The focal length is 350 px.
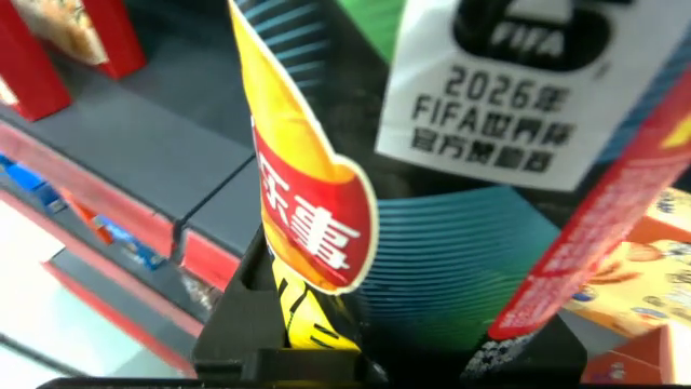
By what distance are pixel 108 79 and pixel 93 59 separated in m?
0.043

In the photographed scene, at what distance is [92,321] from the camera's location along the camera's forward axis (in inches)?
47.72

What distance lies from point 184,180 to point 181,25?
35.0 centimetres

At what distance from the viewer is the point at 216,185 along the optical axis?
41.2 centimetres

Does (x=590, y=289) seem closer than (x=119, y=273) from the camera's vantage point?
Yes

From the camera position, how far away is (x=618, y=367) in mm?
188

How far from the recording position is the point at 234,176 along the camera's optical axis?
1.387 feet

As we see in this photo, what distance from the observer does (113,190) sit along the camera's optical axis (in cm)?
39.9

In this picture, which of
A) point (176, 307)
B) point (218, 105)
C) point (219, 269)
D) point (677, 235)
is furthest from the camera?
point (176, 307)

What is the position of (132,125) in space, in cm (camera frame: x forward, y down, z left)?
(47.4, -8.8, 28.4)

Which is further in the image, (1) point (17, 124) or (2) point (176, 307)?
(2) point (176, 307)

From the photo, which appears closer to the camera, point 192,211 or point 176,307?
point 192,211

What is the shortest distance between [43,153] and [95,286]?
970 mm

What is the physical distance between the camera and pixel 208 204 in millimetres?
391

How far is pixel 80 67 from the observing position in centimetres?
53.0

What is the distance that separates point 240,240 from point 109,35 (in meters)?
0.349

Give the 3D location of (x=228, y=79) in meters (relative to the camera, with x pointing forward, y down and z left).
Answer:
(0.566, -0.179, 0.184)

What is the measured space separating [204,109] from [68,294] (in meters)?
1.192

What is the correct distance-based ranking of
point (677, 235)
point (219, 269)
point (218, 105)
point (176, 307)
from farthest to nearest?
point (176, 307), point (218, 105), point (219, 269), point (677, 235)

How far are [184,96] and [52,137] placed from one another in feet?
0.562

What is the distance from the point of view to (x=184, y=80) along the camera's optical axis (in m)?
0.555

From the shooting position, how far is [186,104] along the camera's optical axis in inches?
20.29

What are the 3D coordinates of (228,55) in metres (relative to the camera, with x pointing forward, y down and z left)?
(0.602, -0.231, 0.196)
